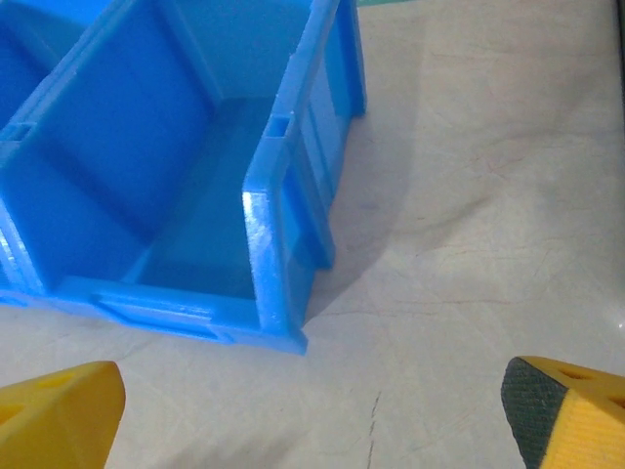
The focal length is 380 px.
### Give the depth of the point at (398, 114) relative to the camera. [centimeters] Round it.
Approx. 30 cm.

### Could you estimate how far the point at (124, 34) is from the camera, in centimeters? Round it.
Approx. 25 cm.

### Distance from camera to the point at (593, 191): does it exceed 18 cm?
Yes.

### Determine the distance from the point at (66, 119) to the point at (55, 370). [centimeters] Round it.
Approx. 16 cm.

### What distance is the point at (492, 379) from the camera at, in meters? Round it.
Approx. 0.19 m.

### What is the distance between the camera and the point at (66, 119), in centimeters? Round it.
Approx. 21 cm.

